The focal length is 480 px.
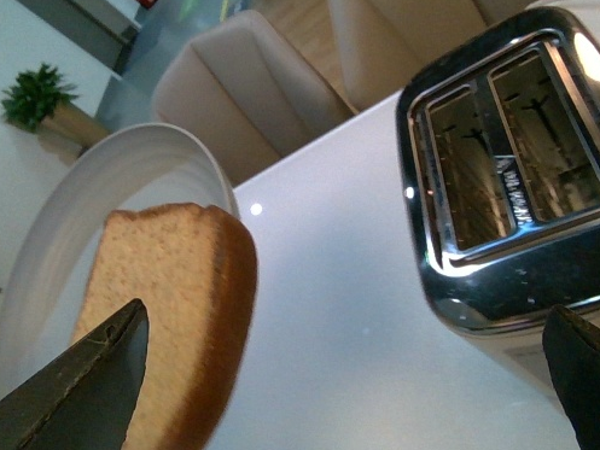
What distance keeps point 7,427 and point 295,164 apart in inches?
30.73

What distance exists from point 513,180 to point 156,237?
0.222 metres

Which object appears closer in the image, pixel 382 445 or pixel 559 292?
pixel 559 292

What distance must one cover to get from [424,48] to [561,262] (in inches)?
26.31

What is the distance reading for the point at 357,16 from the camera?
78.3cm

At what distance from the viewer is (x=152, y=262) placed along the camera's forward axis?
8.50 inches

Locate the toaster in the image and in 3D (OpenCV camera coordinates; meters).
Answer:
(540, 193), at (0.151, -0.020, 0.298)

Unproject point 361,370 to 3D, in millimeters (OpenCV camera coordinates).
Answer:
(68, 162, 538)

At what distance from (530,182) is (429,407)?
0.864 ft

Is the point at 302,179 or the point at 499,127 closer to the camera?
the point at 499,127

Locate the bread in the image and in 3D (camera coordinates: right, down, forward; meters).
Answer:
[179,327], at (-0.045, 0.038, 0.179)

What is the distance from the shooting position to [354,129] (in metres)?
0.776

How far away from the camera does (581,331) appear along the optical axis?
90mm

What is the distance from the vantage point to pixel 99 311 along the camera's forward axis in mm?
247

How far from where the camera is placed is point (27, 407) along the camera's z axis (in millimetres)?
70

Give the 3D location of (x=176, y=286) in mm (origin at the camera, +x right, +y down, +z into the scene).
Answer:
(-49, 24, 192)

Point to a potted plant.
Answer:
(36, 97)

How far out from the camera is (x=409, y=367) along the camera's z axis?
0.502 m

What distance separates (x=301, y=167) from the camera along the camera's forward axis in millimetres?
822

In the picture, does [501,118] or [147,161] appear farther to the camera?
[501,118]
